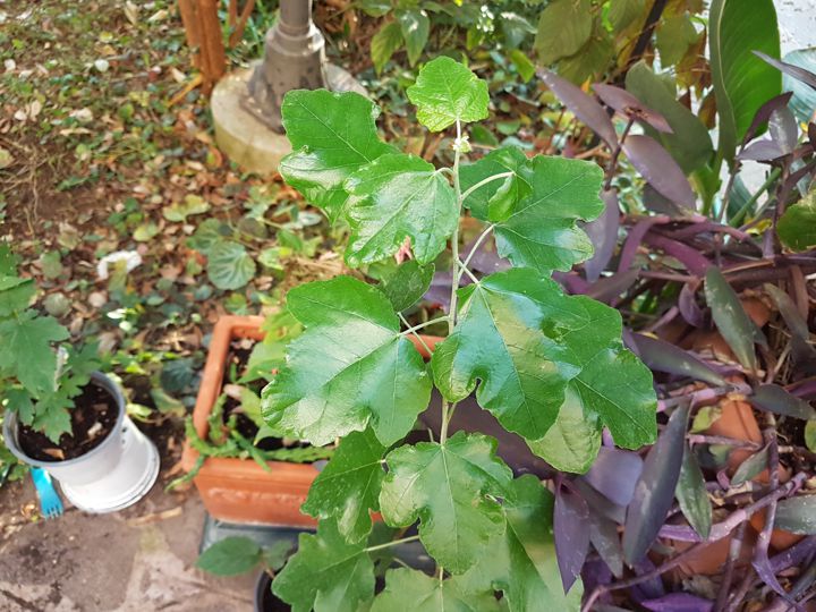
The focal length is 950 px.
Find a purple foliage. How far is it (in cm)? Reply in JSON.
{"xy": [655, 487], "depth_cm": 80.5}
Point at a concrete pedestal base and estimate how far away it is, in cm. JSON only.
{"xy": [251, 128], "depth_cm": 171.0}
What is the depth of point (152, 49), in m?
1.97
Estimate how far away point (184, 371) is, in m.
1.43
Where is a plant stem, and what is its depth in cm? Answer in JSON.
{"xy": [453, 266], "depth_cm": 61.7}
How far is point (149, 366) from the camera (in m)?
1.47
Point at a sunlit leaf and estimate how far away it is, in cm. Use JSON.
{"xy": [346, 367], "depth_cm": 59.0}
